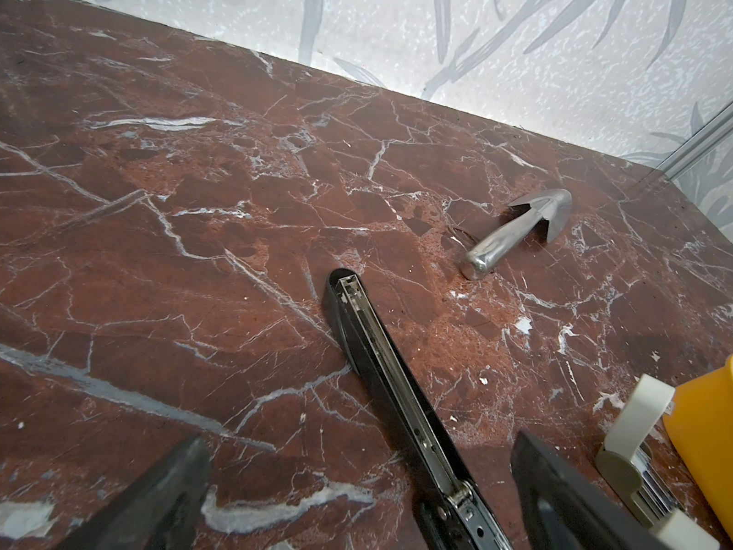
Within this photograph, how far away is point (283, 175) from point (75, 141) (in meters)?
0.161

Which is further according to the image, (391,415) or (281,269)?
(281,269)

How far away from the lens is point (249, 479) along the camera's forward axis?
0.158m

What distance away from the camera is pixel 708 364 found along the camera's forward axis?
340 mm

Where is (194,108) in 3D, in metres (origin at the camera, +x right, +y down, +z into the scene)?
(-0.173, -0.156, 0.305)

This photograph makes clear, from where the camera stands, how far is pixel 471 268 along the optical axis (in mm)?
280

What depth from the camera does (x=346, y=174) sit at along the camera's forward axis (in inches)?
12.73

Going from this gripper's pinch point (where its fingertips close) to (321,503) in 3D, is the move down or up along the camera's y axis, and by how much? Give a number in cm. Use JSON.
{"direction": "down", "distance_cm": 6.2}

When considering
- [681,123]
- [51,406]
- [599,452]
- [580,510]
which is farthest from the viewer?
[681,123]

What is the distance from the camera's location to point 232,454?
0.162 meters

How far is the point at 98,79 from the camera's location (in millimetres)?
284

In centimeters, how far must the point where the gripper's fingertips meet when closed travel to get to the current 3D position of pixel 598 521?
5.9

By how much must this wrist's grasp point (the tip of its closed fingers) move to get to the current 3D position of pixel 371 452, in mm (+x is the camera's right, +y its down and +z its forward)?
(6, 48, 90)

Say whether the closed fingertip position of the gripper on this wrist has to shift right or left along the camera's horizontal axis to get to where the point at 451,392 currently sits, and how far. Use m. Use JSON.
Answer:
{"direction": "right", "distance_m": 0.063}

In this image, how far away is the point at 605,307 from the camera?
1.112 feet

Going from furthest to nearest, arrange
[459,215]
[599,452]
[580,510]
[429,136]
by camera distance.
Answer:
[429,136]
[459,215]
[599,452]
[580,510]

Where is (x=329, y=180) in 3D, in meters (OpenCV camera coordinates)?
(-0.038, -0.088, 0.308)

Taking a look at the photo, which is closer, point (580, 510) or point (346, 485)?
point (580, 510)

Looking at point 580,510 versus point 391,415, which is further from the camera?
point 391,415

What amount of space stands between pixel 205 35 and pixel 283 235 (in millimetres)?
327

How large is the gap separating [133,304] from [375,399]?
16.0 cm

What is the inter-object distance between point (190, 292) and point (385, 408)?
0.144m

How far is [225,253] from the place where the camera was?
22.6 centimetres

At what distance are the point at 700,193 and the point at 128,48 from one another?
3.347ft

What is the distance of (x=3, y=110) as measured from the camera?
0.232m

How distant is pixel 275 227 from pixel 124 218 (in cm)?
10.4

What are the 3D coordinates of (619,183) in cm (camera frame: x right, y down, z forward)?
(44.3, -15.1, 55.2)
